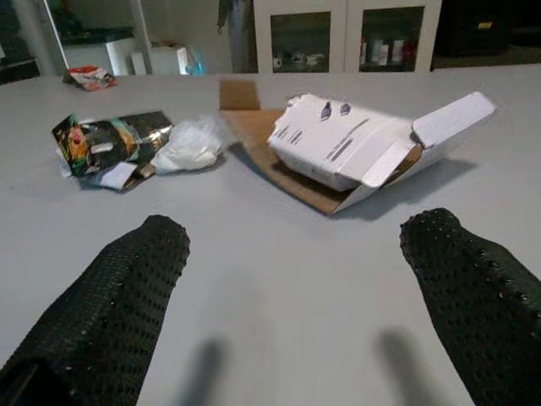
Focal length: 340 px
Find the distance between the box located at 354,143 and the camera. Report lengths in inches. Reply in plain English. The distance between the lens and the box located at 354,143 is 9.0 inches.
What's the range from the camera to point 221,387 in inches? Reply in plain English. The distance from the camera to point 221,387 is 5.1 inches.
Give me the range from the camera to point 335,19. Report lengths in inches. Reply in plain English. The depth of point 335,19 is 47.8 inches.
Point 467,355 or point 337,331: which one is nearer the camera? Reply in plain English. Comparing point 467,355 and point 337,331, the smaller distance from the camera belongs to point 467,355.
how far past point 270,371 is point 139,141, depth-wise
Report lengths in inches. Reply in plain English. Relative to the camera, point 139,141 is deeper than point 270,371 by 6.4 inches.
